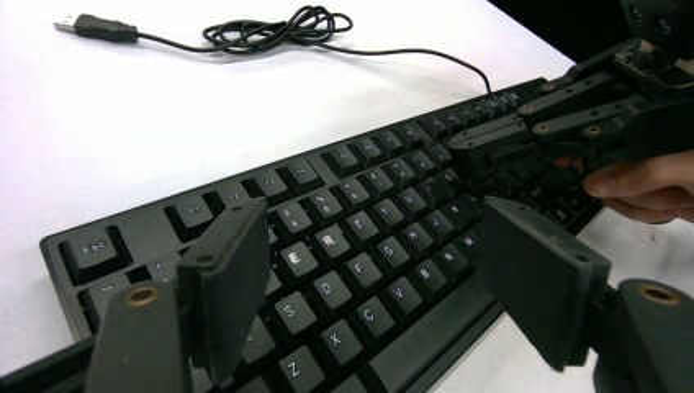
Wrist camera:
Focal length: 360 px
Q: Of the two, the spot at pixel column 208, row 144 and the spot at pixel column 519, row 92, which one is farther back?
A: The spot at pixel column 519, row 92
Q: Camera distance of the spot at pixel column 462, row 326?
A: ~16.1 cm
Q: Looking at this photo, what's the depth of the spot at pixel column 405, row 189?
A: ~20.5 cm
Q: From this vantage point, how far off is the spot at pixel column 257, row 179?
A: ~17.0 cm
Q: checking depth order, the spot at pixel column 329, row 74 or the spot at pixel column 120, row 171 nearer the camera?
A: The spot at pixel column 120, row 171
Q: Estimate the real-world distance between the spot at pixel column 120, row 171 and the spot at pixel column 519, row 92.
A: ~32.6 cm
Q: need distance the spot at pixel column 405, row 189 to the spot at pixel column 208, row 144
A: ~11.6 cm
